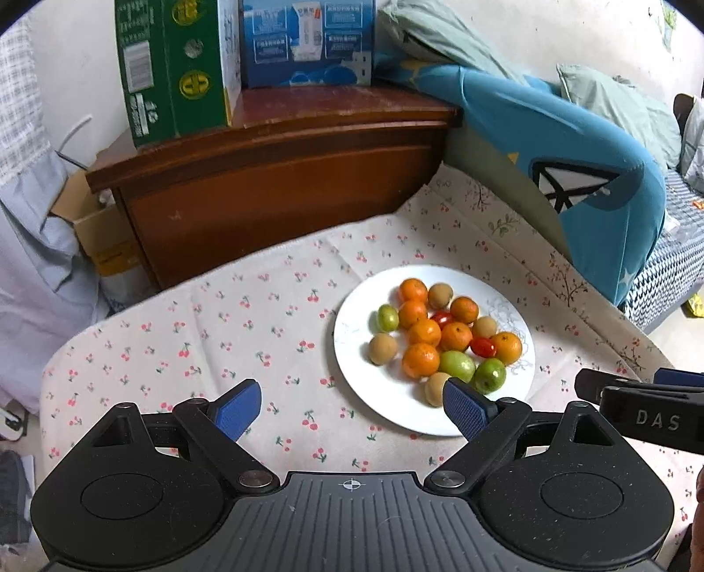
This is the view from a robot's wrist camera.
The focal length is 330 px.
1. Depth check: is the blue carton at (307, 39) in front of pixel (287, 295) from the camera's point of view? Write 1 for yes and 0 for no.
0
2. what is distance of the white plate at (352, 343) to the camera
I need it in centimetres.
31.0 cm from the camera.
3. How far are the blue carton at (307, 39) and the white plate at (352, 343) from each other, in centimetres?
About 52.2 cm apart.
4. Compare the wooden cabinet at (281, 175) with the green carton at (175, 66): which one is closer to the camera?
Pretty sure it's the green carton.
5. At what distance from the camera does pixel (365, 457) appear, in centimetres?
It's roughly 24.7 cm from the lens.
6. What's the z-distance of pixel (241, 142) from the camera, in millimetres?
Approximately 321 mm.
